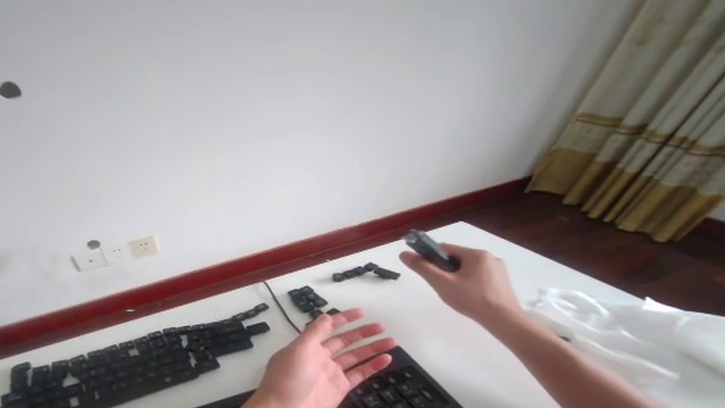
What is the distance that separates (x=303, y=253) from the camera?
171.3 centimetres

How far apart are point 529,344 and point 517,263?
0.933 feet

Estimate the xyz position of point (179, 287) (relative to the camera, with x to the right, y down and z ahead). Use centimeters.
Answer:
(-59.3, 34.6, 122.8)

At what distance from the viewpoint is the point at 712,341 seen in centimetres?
49.4

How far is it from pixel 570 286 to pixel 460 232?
7.46 inches

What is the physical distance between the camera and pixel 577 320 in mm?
523

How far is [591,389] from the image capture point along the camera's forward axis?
34.4 cm

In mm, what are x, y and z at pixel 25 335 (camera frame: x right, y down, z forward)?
(-1015, 498, 970)

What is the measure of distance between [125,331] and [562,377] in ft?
1.464

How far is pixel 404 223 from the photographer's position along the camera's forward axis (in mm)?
2220

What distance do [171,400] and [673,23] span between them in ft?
7.932

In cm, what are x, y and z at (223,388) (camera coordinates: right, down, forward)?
(-13.1, 23.7, 34.8)

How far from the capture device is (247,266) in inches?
58.02

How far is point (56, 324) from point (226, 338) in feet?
3.505

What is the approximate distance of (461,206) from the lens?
2.453 metres

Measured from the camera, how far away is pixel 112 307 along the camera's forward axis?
3.756 feet

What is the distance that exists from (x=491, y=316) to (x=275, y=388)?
0.743 feet

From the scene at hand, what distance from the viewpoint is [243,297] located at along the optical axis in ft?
1.647
